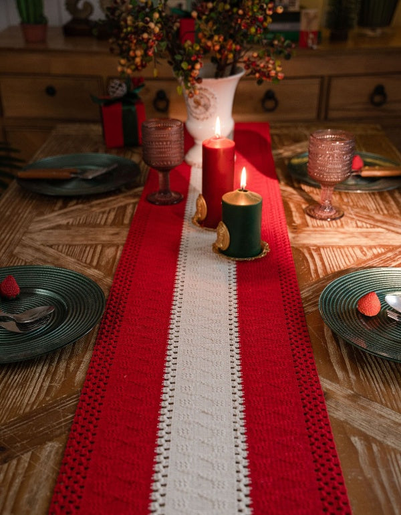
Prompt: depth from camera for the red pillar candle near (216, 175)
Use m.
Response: ~1.65 meters

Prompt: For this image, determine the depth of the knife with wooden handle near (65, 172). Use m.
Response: ~1.84 meters

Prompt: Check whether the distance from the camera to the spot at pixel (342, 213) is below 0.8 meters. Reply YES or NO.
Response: NO

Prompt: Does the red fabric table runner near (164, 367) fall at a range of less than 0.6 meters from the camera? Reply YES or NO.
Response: NO

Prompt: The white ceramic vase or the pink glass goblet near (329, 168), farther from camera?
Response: the white ceramic vase

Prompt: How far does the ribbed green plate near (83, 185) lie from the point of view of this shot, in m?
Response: ~1.84 meters

